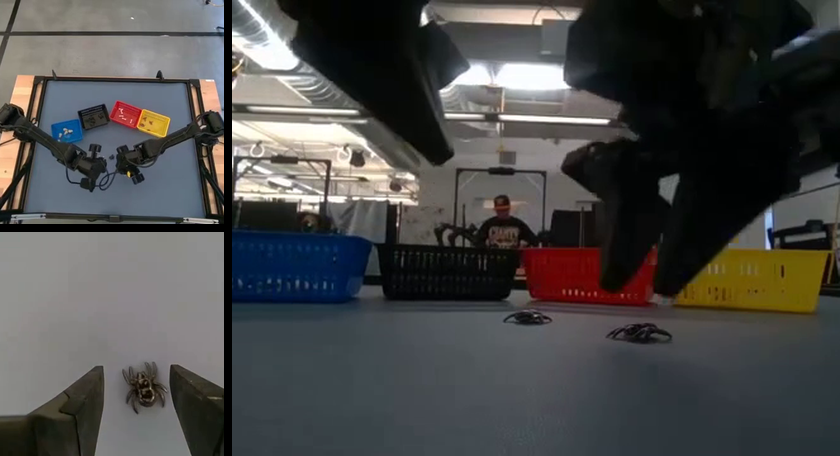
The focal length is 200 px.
<question>What two moves in the plane normal to the approach direction would put the TCP in line with the spider at pixel column 143, row 386 (mm)? Count right and up as positive.</question>
<answer>(6, -16)</answer>
